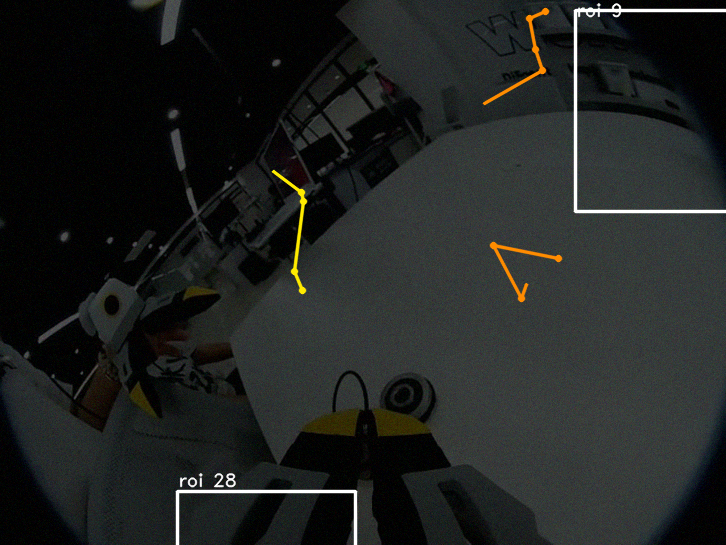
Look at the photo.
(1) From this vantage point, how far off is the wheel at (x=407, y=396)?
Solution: That's 6.5 inches.
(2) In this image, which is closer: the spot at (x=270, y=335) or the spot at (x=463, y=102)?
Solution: The spot at (x=270, y=335) is the nearer one.
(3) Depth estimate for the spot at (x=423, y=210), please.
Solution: Looks like 16.5 inches.
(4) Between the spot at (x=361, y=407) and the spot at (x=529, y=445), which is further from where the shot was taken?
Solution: The spot at (x=361, y=407), I'd say.
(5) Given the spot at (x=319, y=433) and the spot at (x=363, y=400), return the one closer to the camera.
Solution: Pretty sure it's the spot at (x=319, y=433).
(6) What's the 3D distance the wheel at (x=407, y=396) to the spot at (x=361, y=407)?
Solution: About 2.3 inches apart.
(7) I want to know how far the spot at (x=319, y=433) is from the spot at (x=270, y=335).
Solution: Best guess: 14.3 inches.
